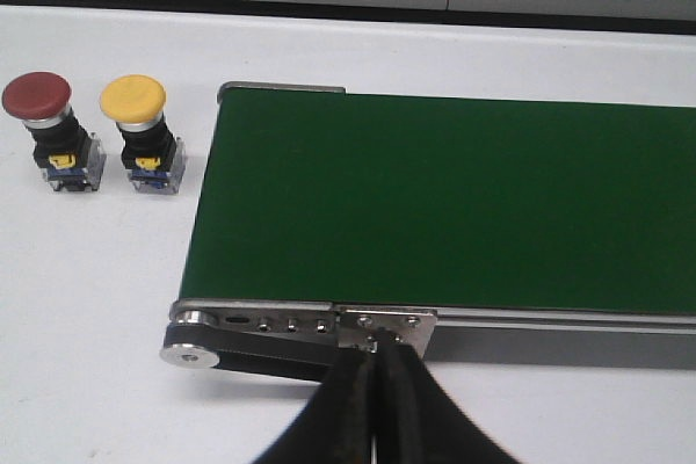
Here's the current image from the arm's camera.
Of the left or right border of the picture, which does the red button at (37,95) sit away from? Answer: right
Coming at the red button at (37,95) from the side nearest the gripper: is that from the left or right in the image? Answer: right
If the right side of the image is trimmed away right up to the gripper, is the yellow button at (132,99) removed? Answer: no
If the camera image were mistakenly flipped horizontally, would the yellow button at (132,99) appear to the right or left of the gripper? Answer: right
